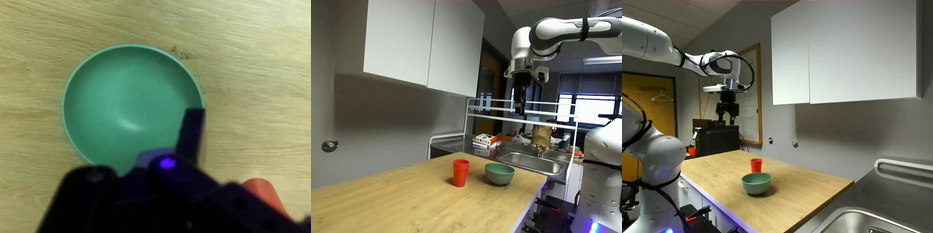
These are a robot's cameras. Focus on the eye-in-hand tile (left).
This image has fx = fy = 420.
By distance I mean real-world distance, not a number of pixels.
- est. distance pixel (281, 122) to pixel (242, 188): 44 cm
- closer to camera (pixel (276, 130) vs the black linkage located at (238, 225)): The black linkage located at (238, 225)
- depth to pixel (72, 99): 48 cm
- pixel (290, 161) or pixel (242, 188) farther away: Pixel (290, 161)
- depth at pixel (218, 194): 9 cm
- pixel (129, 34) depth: 50 cm
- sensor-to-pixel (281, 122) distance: 51 cm
